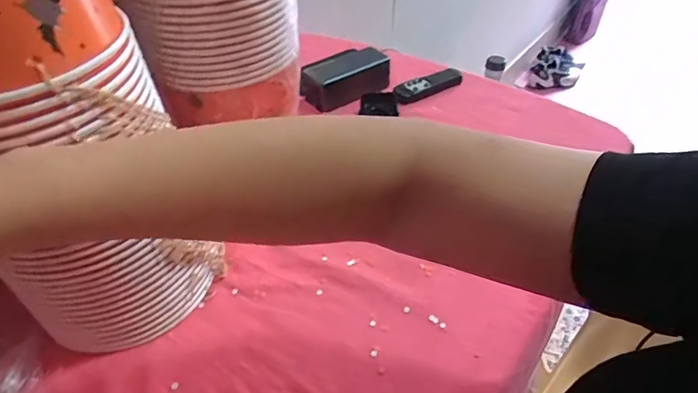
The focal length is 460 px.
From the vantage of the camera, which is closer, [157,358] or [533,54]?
[157,358]

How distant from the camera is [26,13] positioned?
233mm

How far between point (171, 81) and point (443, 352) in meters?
0.368

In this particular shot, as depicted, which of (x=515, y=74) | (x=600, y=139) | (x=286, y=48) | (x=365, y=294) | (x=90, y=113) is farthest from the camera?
(x=515, y=74)

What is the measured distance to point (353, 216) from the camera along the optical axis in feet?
0.877

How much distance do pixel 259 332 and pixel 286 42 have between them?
11.46 inches

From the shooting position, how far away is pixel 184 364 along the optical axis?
387 mm

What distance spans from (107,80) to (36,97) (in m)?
0.044

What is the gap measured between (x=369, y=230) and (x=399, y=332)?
0.546ft

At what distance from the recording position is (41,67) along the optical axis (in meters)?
0.245

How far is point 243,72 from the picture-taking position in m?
0.466

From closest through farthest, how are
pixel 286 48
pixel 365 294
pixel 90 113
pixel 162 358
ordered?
pixel 90 113 → pixel 162 358 → pixel 365 294 → pixel 286 48

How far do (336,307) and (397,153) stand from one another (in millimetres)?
208

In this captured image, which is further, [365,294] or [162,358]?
[365,294]

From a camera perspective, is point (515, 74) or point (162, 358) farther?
point (515, 74)

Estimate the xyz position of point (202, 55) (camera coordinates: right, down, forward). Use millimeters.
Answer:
(-143, -138, 446)

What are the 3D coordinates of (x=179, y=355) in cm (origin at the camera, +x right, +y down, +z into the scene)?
(-14.6, 13.7, 39.2)

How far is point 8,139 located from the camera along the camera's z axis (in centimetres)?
25.2

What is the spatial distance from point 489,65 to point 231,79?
109.3cm

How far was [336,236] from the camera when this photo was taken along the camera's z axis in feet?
0.901

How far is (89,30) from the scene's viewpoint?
274mm

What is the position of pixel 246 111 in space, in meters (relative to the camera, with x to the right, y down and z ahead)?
(-0.110, -0.091, 0.491)

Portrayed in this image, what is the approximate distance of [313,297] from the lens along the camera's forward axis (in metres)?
0.432
